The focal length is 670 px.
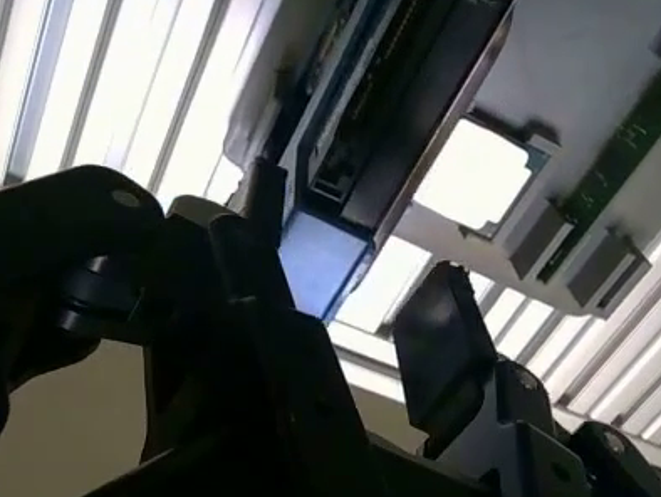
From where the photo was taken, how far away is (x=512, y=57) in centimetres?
27.5

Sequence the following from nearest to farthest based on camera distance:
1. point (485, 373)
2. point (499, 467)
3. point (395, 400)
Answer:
point (499, 467)
point (485, 373)
point (395, 400)

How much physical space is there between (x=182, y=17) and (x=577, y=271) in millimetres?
214

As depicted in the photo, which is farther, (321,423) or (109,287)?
(109,287)

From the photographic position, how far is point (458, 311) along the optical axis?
135 millimetres

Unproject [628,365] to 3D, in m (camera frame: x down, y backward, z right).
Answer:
(0.065, -0.366, 0.165)

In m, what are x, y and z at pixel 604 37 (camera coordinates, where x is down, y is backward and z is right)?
(-0.085, -0.272, 0.111)

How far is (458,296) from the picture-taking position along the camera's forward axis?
0.459 ft

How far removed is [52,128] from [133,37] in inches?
2.28

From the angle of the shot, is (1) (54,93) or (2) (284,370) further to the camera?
(1) (54,93)

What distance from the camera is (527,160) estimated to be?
0.944ft

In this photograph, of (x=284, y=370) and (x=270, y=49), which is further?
(x=270, y=49)

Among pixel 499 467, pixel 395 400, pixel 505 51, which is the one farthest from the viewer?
pixel 395 400

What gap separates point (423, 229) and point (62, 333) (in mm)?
233

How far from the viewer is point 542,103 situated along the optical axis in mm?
284

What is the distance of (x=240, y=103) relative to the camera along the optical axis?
0.29 m

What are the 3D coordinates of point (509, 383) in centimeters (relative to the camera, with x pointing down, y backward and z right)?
(2.4, -11.8, 3.2)

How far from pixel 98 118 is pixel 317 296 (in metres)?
0.19

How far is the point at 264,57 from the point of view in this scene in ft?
0.91

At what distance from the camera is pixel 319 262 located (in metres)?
0.15

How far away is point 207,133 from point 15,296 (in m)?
0.22

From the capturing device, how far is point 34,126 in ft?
0.98

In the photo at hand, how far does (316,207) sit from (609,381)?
28.8 centimetres
